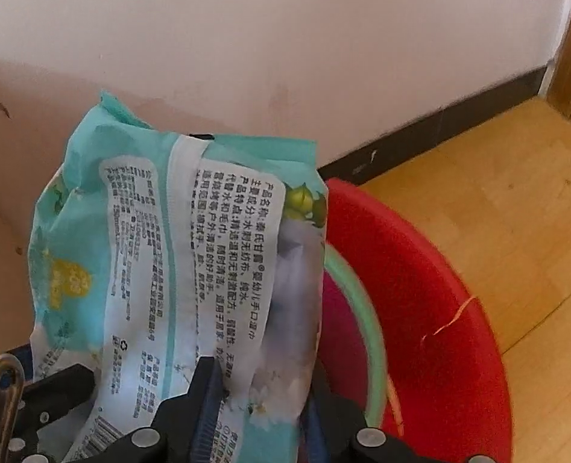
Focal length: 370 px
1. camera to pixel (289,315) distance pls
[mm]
103 millimeters
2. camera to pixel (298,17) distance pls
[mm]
460 millimeters
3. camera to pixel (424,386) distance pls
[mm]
254 millimeters
